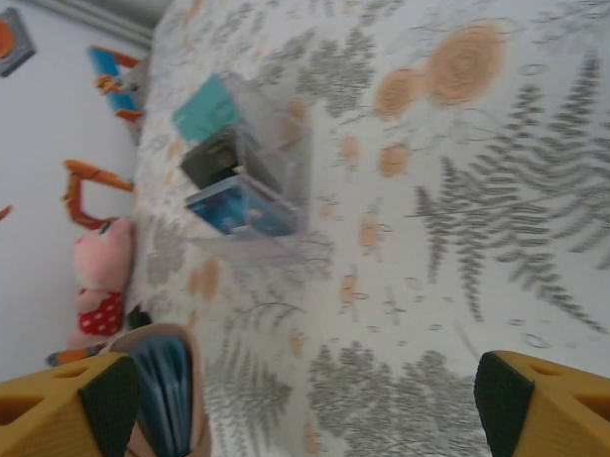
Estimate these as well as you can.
Where along the depth axis is the spot at (91, 186), counting from the camera (cm)? Answer: 73.3 centimeters.
How far does the spot at (119, 197) sit from the spot at (488, 130) (cm)? Answer: 73.9 centimeters.
Estimate the camera's range to the spot at (296, 243). Answer in cm. Answer: 27.9 centimeters.
How far into the scene is the spot at (9, 149), counting from the camera (cm)? Answer: 66.0 centimeters.
hey which is further back, the spot at (119, 197) or the spot at (488, 130) Answer: The spot at (119, 197).
camera to the spot at (485, 270) distance pls
Answer in cm. Answer: 16.5 centimeters.
